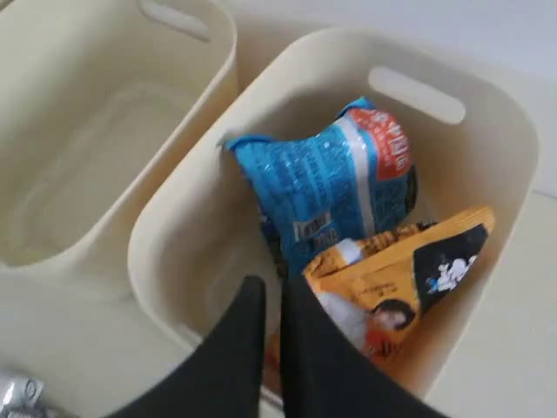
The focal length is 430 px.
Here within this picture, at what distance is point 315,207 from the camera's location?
11.51 inches

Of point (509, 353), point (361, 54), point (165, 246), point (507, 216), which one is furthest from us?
point (509, 353)

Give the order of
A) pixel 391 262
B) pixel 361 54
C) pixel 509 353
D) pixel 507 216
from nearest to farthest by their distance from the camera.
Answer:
pixel 391 262, pixel 507 216, pixel 361 54, pixel 509 353

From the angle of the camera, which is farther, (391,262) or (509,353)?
(509,353)

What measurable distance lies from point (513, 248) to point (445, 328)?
193 mm

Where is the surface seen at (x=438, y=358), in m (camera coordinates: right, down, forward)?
(0.078, 0.081, 0.210)

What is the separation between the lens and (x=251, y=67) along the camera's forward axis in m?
0.394

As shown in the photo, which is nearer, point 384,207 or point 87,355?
point 384,207

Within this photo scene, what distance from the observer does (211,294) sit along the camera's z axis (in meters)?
0.362

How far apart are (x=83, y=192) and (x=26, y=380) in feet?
0.541

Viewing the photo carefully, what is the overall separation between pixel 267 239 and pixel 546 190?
0.859 feet

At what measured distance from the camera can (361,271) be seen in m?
0.222

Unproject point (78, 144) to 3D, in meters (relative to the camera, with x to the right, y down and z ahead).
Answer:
(-0.194, -0.045, 0.422)

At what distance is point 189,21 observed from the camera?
35.6 cm

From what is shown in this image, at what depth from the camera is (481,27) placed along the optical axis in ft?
0.888

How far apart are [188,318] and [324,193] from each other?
0.130 m

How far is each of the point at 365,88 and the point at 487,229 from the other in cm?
16.9

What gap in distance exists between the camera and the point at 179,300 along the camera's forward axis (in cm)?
30.1

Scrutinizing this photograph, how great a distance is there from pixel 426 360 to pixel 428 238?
6.0 cm

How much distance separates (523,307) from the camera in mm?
350

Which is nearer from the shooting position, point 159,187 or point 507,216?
point 507,216

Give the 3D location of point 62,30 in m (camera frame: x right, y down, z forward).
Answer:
(-0.178, -0.134, 0.360)

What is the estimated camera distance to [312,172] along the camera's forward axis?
27.7 centimetres
